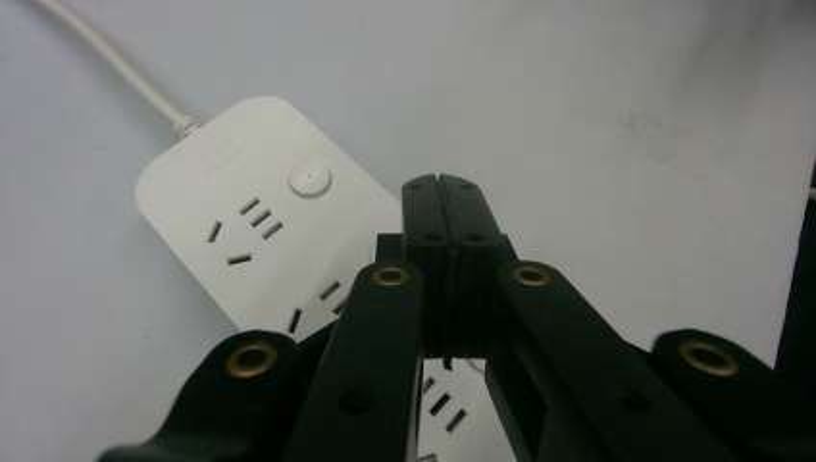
Find the true width of the round button. I need it in cm. 1.4 cm
